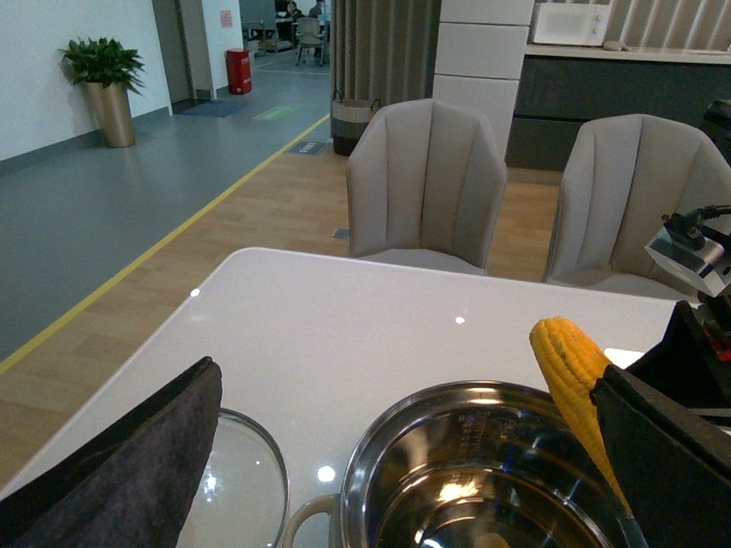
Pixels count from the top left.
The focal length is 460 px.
Of the silver-grey module at (690,252) and the spot at pixel (310,300), which has the smaller depth?
The silver-grey module at (690,252).
Of the spot at pixel (454,248) and the spot at pixel (497,369), which has the smaller depth?
The spot at pixel (497,369).
Of the spot at pixel (496,483) and the spot at pixel (418,258), which has the smaller depth?
The spot at pixel (496,483).
Of the spot at pixel (511,408) and the spot at pixel (29,363), which has the smaller depth?
The spot at pixel (511,408).
